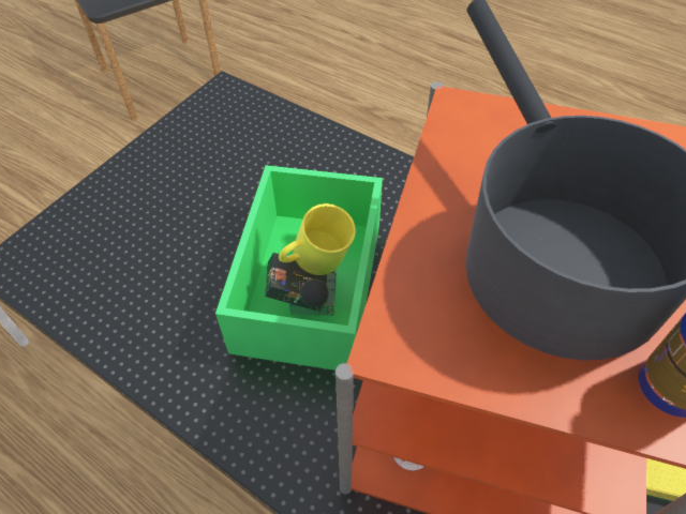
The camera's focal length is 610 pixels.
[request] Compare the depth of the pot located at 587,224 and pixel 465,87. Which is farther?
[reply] pixel 465,87
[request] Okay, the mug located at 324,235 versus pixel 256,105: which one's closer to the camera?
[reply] the mug located at 324,235
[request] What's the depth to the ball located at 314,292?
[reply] 89 centimeters
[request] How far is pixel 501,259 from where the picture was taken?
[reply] 52 centimeters
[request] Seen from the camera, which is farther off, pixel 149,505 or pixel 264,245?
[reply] pixel 149,505
